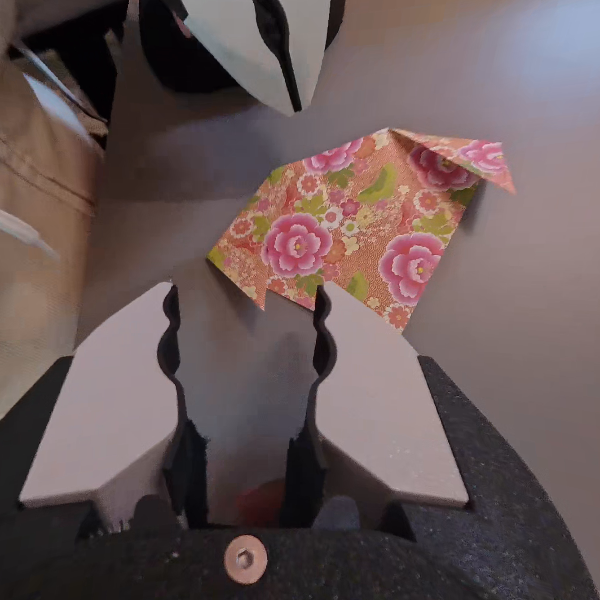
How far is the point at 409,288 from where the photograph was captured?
6.81 inches

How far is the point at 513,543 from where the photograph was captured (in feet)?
0.20

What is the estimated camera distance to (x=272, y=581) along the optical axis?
4.7 centimetres

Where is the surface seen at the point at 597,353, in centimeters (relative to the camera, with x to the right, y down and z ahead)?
(11.5, 2.2, 16.0)

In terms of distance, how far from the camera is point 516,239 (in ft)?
0.58

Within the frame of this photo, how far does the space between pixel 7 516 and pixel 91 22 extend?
1.313ft

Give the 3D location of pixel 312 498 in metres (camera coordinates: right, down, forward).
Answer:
(0.004, 0.085, 0.154)

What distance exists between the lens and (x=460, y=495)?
0.07m

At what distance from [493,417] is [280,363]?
0.09 m

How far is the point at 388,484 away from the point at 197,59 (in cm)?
23.3

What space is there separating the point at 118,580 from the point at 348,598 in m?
0.03

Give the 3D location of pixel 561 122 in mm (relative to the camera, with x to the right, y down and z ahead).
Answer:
(118, -81, 188)

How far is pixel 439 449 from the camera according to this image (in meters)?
0.07

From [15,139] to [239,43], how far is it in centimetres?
12.7

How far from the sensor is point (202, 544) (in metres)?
0.05

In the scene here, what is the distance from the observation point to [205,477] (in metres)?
0.16

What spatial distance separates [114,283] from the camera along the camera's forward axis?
190 millimetres
